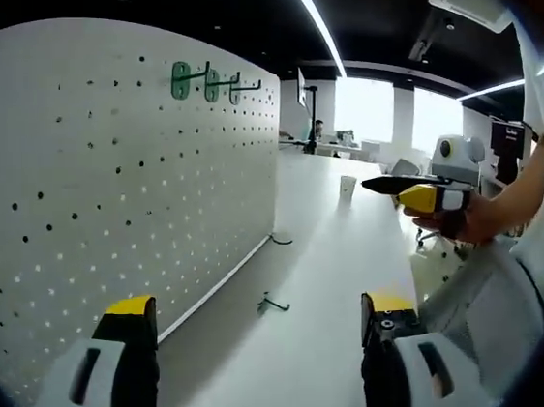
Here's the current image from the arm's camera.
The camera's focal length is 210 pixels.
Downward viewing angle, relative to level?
22 deg
